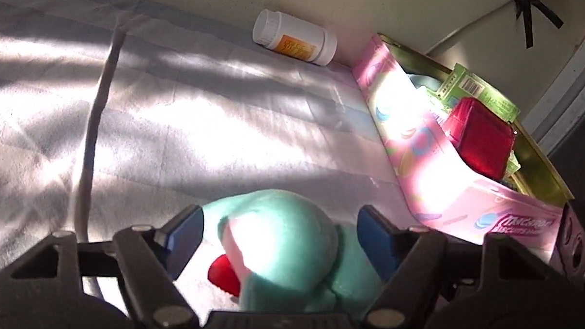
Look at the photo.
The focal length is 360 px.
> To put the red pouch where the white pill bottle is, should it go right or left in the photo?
Left
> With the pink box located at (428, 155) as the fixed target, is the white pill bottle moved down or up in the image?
Down
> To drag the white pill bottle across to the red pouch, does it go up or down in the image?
Down
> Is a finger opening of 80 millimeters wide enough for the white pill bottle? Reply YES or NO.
YES
